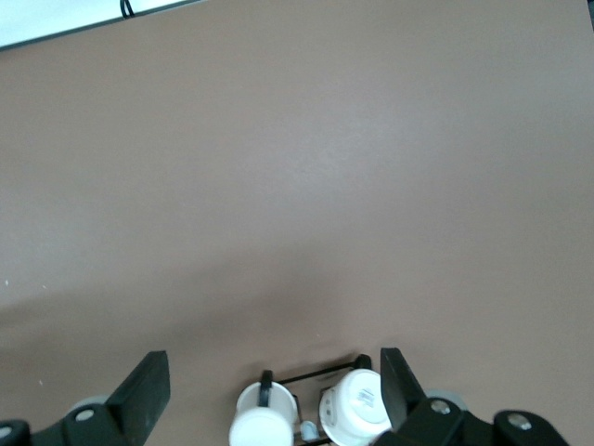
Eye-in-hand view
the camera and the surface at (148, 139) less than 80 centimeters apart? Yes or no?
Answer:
yes
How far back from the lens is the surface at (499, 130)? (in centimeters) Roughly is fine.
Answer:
Depth: 61 centimeters.
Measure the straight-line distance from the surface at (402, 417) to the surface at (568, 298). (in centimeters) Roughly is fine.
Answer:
Around 69 centimeters.
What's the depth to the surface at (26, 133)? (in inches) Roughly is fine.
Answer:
It's about 24 inches away.
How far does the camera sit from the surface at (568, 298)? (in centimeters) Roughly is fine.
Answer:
64 centimeters from the camera.
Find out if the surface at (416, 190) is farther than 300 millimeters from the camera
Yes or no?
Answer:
yes
